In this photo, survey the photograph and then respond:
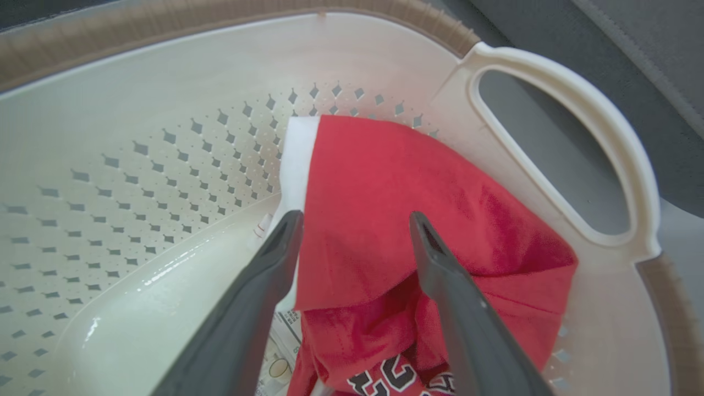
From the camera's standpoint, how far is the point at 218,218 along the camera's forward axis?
18.6cm

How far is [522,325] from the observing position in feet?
0.393

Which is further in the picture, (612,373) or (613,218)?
(613,218)

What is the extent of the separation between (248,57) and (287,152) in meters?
0.044

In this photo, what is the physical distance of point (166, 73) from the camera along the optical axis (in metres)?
0.092

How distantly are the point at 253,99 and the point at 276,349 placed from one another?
16.0 cm

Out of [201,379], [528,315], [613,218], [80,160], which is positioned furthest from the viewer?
[613,218]

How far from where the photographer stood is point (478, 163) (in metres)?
0.140

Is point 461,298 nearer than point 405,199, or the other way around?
point 461,298

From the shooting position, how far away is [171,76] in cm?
9.3

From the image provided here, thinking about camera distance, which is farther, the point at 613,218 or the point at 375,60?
the point at 613,218

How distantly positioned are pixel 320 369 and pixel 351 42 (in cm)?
15.9

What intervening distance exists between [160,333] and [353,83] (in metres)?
0.197

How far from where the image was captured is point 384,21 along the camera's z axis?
0.115 m

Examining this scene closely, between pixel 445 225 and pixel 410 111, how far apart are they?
0.068 m

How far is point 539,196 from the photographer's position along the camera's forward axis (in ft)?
0.412

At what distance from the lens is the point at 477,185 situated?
0.412 feet

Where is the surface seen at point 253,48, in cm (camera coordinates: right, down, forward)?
(-4.0, -6.5, 10.4)

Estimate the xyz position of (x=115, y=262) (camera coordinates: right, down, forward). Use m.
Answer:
(-0.141, 0.031, 0.148)

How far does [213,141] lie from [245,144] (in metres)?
0.017

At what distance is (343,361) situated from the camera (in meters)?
0.125

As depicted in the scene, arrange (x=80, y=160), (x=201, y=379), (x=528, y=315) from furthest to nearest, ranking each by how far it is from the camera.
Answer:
1. (x=528, y=315)
2. (x=80, y=160)
3. (x=201, y=379)

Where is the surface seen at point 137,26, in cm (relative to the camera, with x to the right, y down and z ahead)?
(-6.7, -5.7, 7.7)
